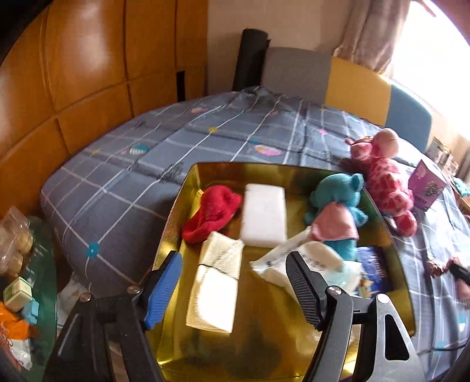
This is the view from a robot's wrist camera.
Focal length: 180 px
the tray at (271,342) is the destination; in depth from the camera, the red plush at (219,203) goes closer
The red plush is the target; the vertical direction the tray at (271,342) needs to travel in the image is up.
